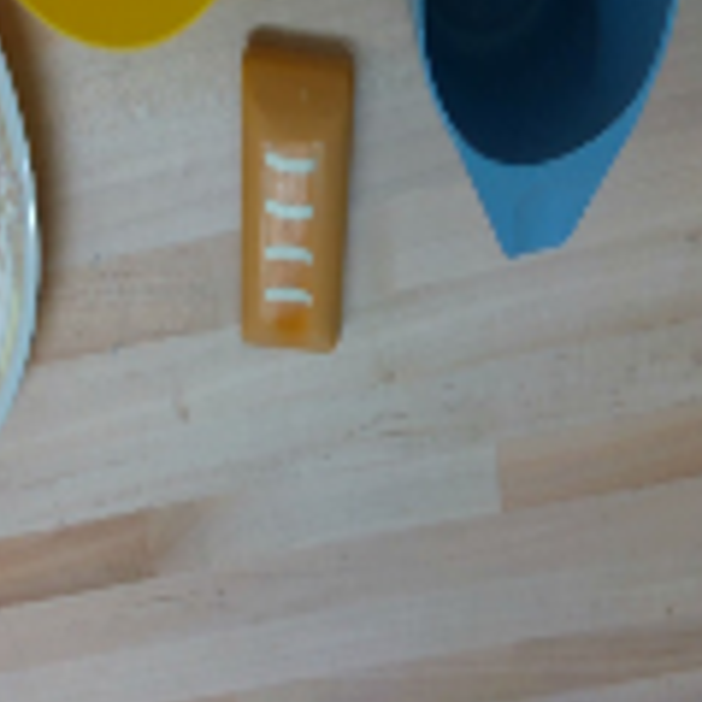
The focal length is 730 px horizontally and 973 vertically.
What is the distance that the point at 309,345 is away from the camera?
0.341 meters

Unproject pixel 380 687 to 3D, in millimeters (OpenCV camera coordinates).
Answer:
(18, 156, 451)

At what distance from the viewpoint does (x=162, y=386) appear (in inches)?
14.82

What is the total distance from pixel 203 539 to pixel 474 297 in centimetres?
18.3

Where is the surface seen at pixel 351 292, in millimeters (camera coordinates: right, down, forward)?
(0, -22, 359)

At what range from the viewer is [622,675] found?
0.449m

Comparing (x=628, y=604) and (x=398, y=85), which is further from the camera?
(x=628, y=604)

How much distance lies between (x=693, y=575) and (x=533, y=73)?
10.04 inches

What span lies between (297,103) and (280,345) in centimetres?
8.4

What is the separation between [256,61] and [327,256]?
0.227 ft

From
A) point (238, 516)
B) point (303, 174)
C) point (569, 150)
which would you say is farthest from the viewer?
point (238, 516)

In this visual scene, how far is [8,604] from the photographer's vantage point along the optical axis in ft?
1.397

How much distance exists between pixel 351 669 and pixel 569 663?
132mm

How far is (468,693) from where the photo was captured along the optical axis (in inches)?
17.84

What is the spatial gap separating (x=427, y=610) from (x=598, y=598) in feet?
0.325

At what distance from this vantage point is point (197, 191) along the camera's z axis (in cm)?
34.0

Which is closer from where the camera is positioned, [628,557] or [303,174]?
[303,174]

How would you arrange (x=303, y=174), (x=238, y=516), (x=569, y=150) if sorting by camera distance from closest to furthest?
(x=569, y=150), (x=303, y=174), (x=238, y=516)

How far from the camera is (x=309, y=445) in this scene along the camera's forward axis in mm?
390

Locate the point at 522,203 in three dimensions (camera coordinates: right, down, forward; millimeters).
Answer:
(58, -38, 251)

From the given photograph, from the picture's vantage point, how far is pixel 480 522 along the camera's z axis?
40.8 centimetres

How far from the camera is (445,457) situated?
1.290ft
